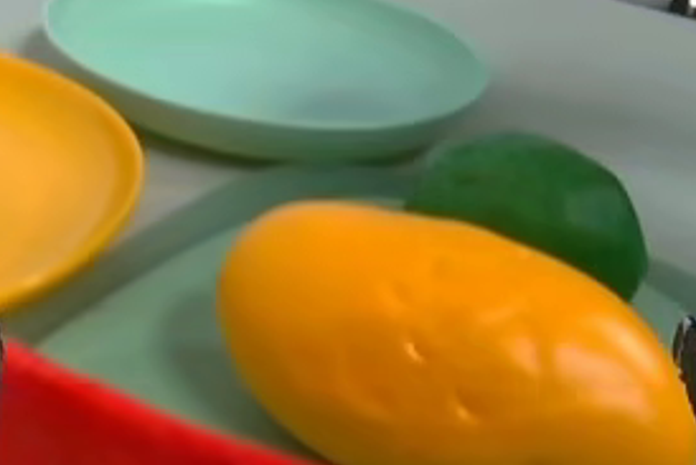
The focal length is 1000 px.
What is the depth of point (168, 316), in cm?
27.8
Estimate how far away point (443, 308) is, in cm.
21.6
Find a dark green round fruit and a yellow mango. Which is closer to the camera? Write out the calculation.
Dark green round fruit: pixel (524, 186), depth ≈ 27.9 cm
Yellow mango: pixel (445, 362), depth ≈ 21.1 cm
Comparison: 21.1 < 27.9
Answer: yellow mango
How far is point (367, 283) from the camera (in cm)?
22.2
